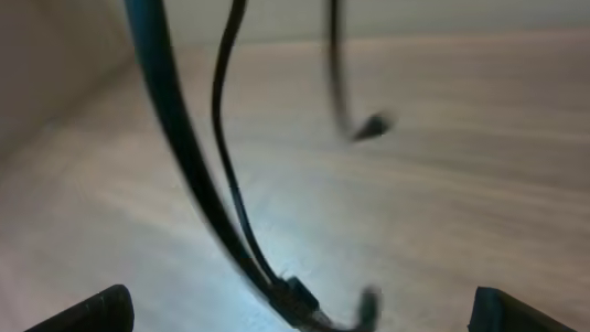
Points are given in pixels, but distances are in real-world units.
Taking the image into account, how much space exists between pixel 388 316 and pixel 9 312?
1.311 feet

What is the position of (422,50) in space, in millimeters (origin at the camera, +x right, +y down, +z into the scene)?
(165, -150, 458)

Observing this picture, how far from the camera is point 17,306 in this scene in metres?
0.388

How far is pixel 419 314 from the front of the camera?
0.236 metres

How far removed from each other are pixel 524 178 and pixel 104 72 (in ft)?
2.899

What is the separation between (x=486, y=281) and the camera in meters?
0.235

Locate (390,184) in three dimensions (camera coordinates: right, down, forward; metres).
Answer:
(0.088, 0.017, 0.323)

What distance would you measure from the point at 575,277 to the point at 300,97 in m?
0.354

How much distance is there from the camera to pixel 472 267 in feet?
0.805

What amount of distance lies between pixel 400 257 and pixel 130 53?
86.1 cm

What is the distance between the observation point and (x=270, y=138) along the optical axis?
1.443 feet

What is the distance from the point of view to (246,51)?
0.655m

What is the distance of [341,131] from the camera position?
0.401 meters

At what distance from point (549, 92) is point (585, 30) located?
11.2 cm

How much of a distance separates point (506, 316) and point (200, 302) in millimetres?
274

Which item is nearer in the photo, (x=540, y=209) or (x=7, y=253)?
(x=540, y=209)

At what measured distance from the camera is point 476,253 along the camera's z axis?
0.251 metres

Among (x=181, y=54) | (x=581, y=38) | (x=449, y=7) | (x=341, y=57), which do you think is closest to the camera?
(x=581, y=38)

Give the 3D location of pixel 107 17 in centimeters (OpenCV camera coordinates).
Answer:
(-42.9, -34.1, 83.6)

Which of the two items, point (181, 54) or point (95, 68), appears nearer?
point (181, 54)

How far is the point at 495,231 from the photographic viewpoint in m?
0.257

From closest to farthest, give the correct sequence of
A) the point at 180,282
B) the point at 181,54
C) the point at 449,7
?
the point at 180,282 → the point at 449,7 → the point at 181,54
